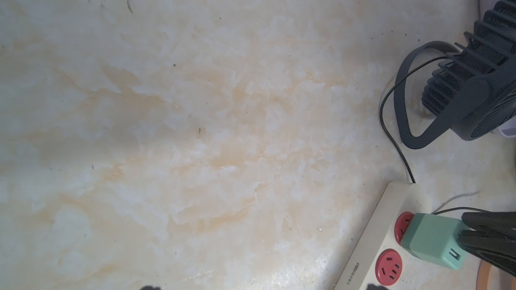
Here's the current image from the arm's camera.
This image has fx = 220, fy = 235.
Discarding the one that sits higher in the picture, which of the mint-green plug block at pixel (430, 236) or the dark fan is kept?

the mint-green plug block

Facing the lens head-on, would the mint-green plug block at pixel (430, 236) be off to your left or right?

left

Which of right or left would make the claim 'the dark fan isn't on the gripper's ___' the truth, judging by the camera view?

left

